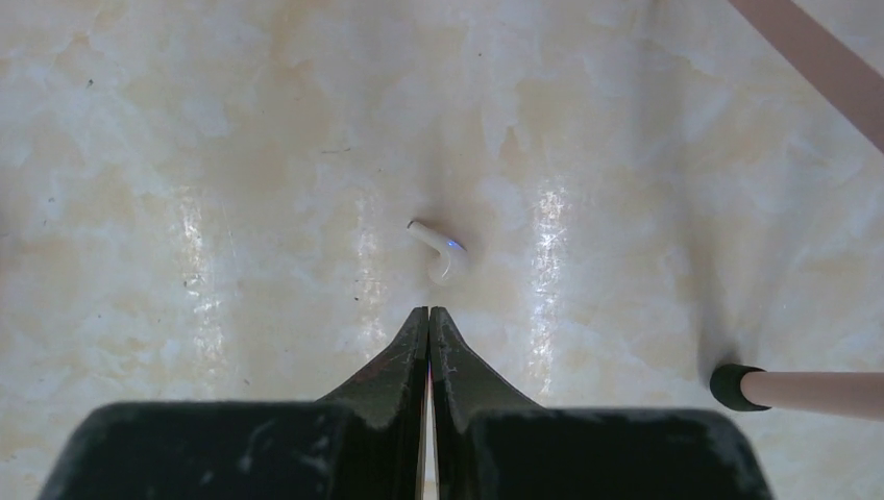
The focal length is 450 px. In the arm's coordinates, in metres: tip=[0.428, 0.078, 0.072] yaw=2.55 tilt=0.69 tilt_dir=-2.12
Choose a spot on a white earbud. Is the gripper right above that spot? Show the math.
White earbud: pixel (449, 266)
Spot straight below the gripper: (436, 277)
Gap right in the picture ≈ 0.006 m
Gap up in the picture ≈ 0.005 m
Picture right, in the arm's axes = (cos(yaw), sin(yaw)) = (cos(2.55), sin(2.55)) = (-0.830, 0.558)
Picture up, in the arm's axes = (-sin(yaw), cos(yaw)) = (-0.558, -0.830)
Move = gap right * picture right + gap up * picture up = 0.006 * (-0.830, 0.558) + 0.005 * (-0.558, -0.830) = (-0.008, -0.001) m
Target = tip + move = (0.428, 0.078) + (-0.008, -0.001) = (0.420, 0.077) m
Length of the move = sqrt((-0.008)^2 + (-0.001)^2) = 0.008 m
Lined up (within 0.02 m)? 0.008 < 0.02, so yes
